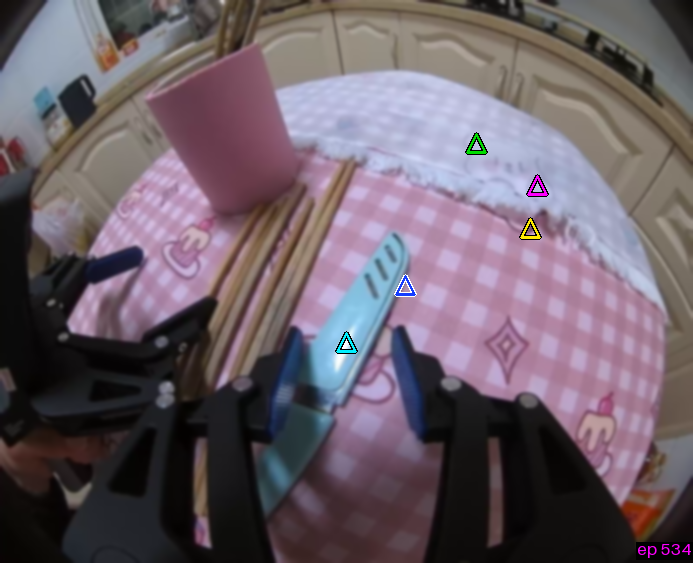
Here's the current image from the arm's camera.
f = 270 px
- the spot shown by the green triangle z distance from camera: 19.0 centimeters
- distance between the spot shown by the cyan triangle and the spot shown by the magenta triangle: 18.1 centimeters
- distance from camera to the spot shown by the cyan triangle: 12.4 centimeters
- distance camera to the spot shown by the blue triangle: 14.1 centimeters
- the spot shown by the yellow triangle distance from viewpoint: 14.7 centimeters
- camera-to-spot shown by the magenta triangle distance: 16.2 centimeters
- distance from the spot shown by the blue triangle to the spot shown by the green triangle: 14.6 centimeters
